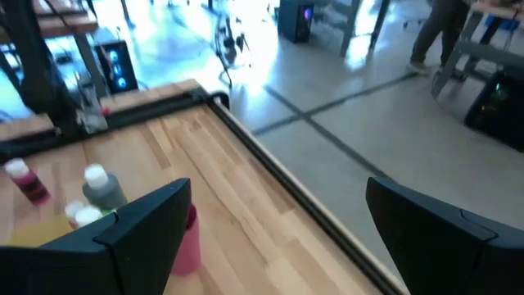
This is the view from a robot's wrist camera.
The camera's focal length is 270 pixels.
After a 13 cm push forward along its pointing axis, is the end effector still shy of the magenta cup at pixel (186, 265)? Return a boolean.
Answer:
True
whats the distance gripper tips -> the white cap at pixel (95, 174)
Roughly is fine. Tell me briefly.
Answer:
About 37 cm.
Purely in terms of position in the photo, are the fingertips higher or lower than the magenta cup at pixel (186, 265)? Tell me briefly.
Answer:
The fingertips are higher in the photo.
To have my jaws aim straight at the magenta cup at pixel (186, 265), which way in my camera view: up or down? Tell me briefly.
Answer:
Down, in its own frame.
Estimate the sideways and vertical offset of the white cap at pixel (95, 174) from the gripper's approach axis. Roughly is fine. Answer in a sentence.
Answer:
It's 25 cm left and 12 cm down in the gripper's frame.
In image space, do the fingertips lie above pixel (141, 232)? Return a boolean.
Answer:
True.
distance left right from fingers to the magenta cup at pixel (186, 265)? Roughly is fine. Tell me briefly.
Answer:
Just about 13 cm left.
